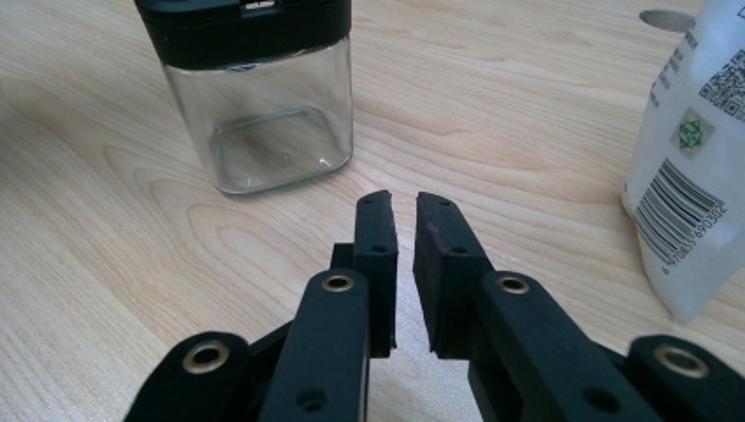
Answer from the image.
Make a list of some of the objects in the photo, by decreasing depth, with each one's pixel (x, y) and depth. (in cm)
1. white plastic bag: [684, 190]; 12.7 cm
2. clear container black lid: [185, 34]; 11.8 cm

